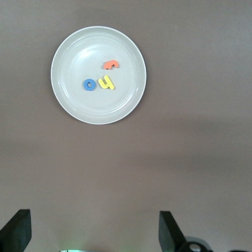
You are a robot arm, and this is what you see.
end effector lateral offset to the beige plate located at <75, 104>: left by 6.5 cm
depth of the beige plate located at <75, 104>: 48.5 cm
